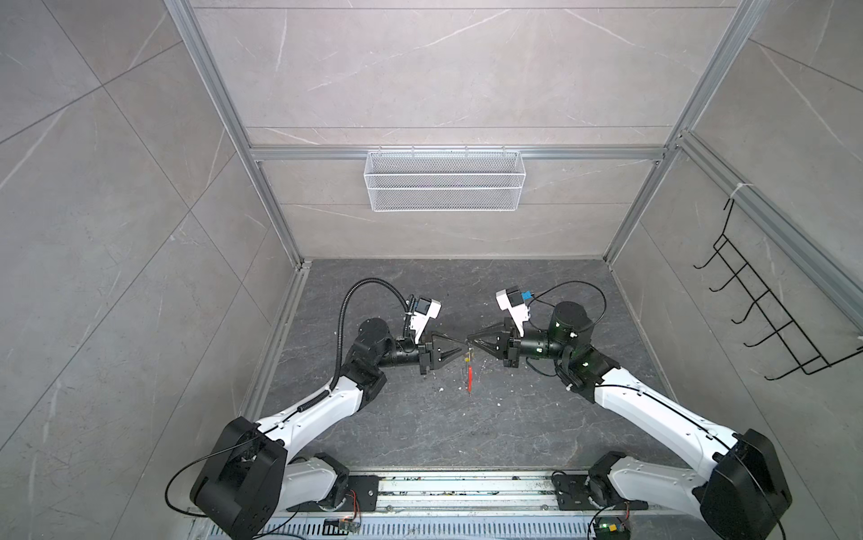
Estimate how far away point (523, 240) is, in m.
1.20
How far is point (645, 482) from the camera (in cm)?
56.4
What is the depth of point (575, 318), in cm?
57.3
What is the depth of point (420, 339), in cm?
65.2
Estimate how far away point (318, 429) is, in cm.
51.4
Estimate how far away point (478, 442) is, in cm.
82.8
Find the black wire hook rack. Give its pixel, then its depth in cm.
(789, 332), 63.8 cm
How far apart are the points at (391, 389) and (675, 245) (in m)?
0.91
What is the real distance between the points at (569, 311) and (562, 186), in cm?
59.4
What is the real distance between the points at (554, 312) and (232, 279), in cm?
84.5
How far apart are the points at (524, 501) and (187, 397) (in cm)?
79.7
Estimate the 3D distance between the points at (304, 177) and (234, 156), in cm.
18.5
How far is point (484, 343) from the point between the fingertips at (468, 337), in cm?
3.5
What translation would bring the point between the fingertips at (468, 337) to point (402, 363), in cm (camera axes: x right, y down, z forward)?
-13.3, 5.0, -1.4
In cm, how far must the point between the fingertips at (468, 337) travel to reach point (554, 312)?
18.2
